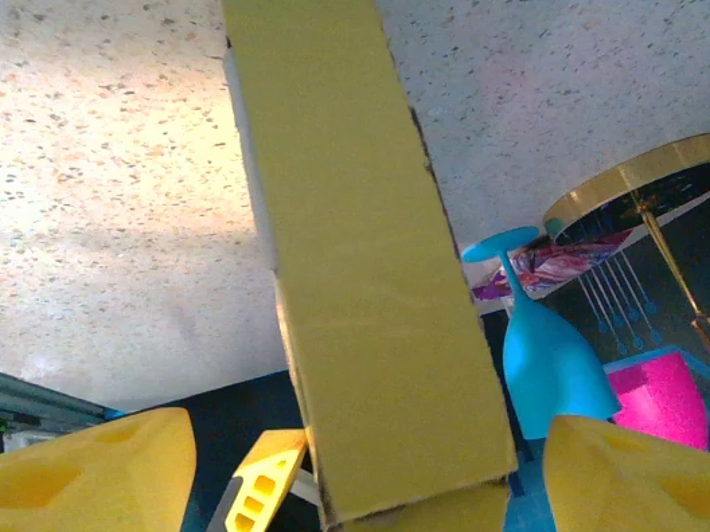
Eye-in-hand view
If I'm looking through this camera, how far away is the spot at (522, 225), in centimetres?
approx. 45 centimetres

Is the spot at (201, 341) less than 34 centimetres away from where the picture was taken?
nope

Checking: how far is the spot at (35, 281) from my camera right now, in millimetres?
approx. 272 millimetres

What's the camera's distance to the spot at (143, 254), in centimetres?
approx. 28 centimetres

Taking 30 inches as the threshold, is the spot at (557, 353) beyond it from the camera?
nope

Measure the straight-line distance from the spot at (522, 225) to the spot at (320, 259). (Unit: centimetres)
approx. 40 centimetres

